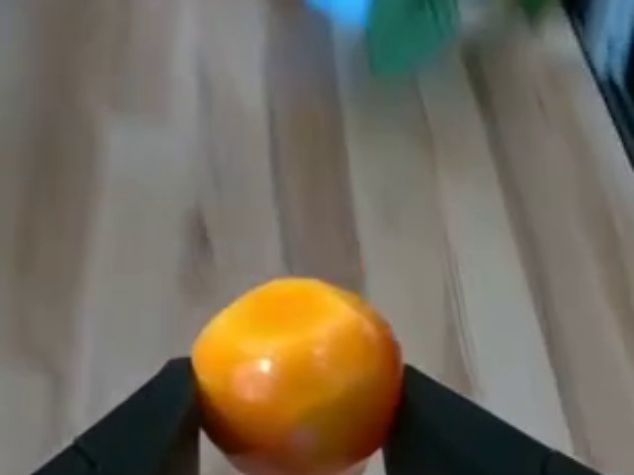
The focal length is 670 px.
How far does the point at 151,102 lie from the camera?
0.366 metres

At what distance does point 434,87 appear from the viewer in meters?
0.439

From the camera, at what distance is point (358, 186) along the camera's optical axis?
37.1 centimetres

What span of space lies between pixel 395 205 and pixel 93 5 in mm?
218

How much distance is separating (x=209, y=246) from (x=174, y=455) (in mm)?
248

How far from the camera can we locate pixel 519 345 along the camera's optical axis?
33.7 centimetres

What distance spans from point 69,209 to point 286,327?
0.247m

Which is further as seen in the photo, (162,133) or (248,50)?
(248,50)

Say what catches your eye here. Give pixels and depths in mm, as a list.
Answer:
- small round orange fruit [298,385]: 87 mm

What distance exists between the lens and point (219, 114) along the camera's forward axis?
375 millimetres

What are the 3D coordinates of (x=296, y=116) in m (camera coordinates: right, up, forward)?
(-0.013, 0.068, 0.390)

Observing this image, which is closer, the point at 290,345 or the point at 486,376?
the point at 290,345

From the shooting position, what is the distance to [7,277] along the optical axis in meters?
0.280

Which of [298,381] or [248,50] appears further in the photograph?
[248,50]

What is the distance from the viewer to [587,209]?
16.19 inches

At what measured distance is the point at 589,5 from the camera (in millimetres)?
521

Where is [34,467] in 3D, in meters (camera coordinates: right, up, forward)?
(-0.107, -0.087, 0.237)

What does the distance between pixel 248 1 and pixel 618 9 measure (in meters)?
0.258
